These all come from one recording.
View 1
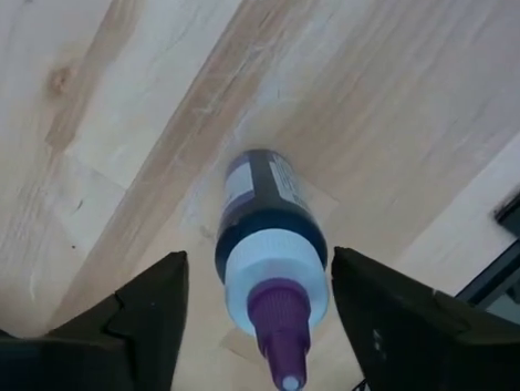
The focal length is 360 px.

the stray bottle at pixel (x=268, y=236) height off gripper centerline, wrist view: 0.007 m up
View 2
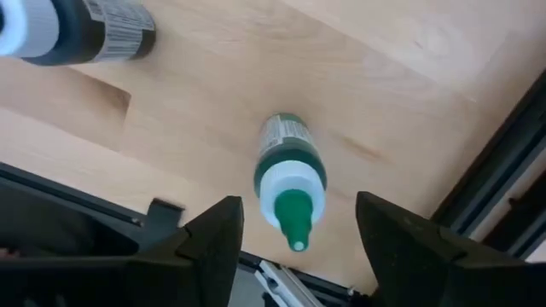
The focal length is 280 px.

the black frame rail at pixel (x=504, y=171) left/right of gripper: Right
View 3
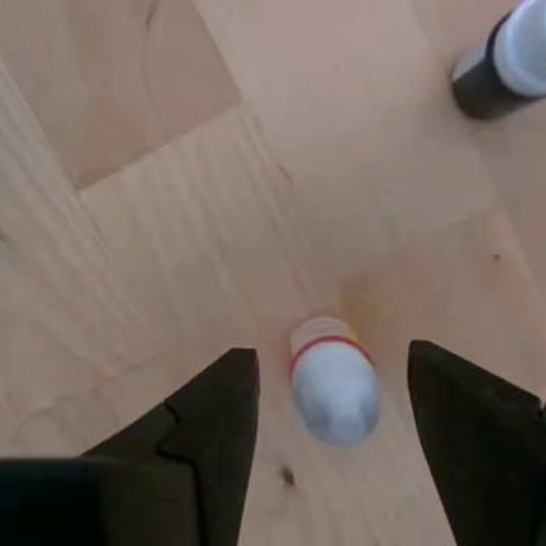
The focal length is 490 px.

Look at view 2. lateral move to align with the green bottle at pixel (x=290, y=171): 0.004 m left
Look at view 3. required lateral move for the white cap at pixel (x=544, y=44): Right
